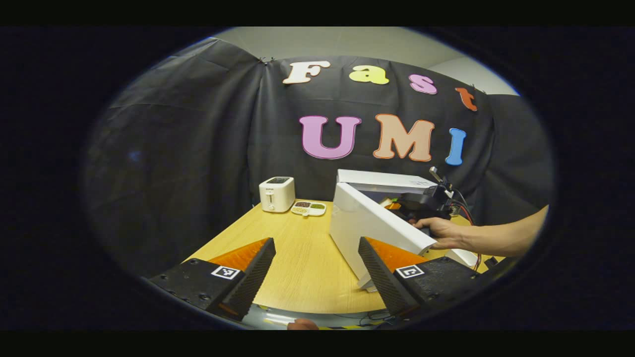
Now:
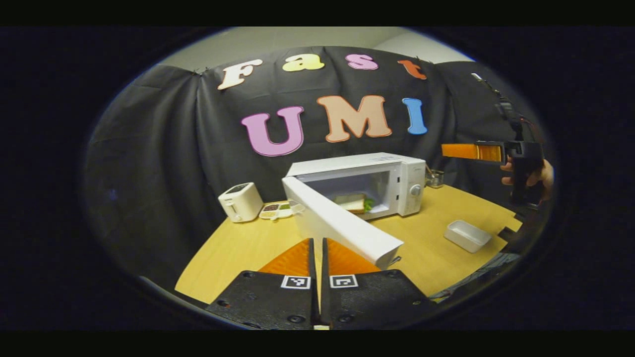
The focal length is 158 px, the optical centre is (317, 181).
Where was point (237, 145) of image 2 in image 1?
[287, 140]
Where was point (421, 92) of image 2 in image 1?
[468, 124]
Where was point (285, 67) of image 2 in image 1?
[351, 76]
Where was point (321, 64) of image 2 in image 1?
[386, 80]
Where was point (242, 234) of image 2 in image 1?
[271, 223]
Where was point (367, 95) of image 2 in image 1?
[420, 120]
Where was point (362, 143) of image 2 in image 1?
[403, 163]
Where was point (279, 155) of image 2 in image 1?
[325, 159]
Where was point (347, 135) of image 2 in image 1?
[392, 153]
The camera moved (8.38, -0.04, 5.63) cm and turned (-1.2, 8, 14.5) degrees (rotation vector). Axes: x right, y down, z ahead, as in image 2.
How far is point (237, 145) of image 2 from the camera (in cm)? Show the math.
In image 1: (287, 140)
Lens distortion: too large to triangulate
Estimated depth ≈ 70.5 cm
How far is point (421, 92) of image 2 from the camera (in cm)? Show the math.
In image 1: (468, 124)
Lens distortion: too large to triangulate
Estimated depth ≈ 65.8 cm
